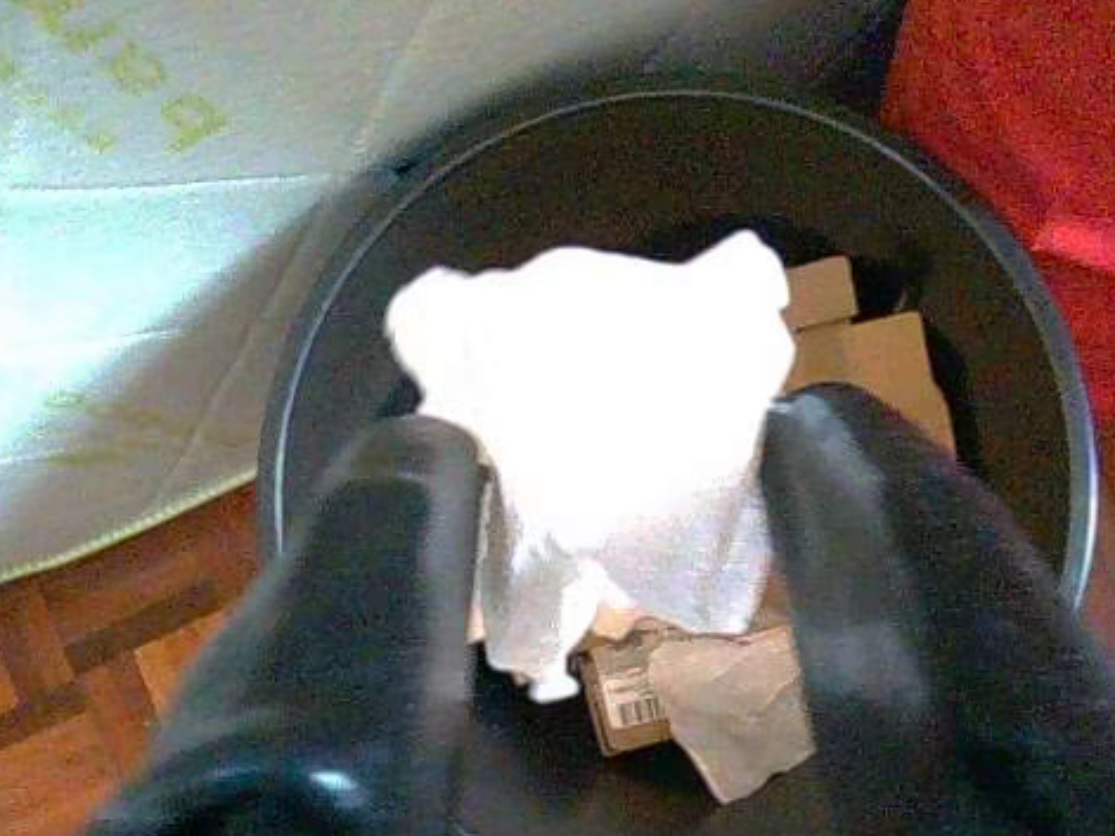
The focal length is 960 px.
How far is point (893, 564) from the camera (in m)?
0.067
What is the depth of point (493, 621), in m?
0.108
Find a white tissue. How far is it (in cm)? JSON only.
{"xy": [604, 377], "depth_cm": 9.6}
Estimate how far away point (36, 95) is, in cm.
22.5
